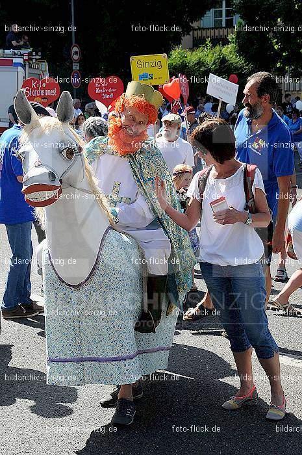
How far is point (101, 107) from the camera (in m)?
10.152
